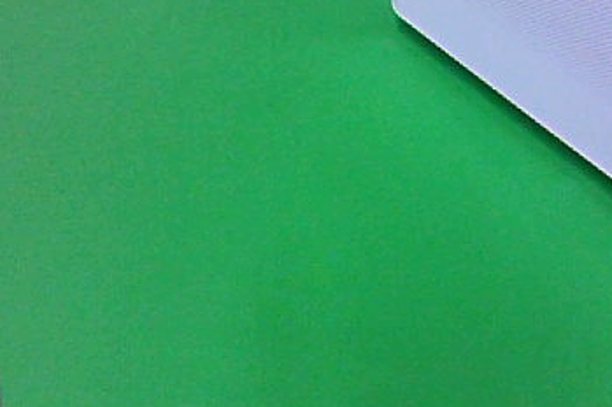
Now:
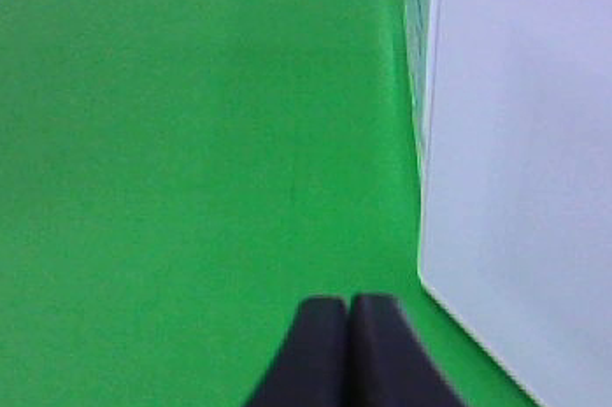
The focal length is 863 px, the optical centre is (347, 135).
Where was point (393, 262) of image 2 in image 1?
[373, 6]
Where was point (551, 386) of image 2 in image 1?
[514, 72]
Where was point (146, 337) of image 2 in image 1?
[147, 71]
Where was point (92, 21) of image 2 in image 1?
out of view
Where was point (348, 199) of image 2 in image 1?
out of view
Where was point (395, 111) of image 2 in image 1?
out of view
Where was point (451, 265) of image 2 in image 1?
out of view
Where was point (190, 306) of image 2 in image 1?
[185, 46]
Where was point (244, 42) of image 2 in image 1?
out of view
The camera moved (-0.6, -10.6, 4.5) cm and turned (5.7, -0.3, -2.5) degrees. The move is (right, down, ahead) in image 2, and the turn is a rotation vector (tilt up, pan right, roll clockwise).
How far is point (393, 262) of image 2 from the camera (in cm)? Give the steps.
In image 1: (373, 6)
Lens distortion: small
Without the rotation = (373, 6) rotated by (-5.7, 0.3, 2.5) degrees = (381, 94)
Disparity in y = 94 - 262 = -168 px
Pixels from centre = 94 - 135 = -41 px
Depth = (focal length * move down - pixels from centre * move ahead) / disparity = (863 * (-10.6) - (-41) * 4.5) / (-168) = (-9147.8 - (-184.5)) / (-168) = -8963.3 / (-168) = 53.4 cm
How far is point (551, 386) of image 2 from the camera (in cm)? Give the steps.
In image 1: (514, 72)
Lens distortion: small
Without the rotation = (514, 72) rotated by (-5.7, 0.3, 2.5) degrees = (519, 165)
Disparity in y = 165 - 386 = -221 px
Pixels from centre = 165 - 135 = 30 px
Depth = (focal length * move down - pixels from centre * move ahead) / disparity = (863 * (-10.6) - 30 * 4.5) / (-221) = (-9147.8 - 135) / (-221) = -9282.8 / (-221) = 42.0 cm
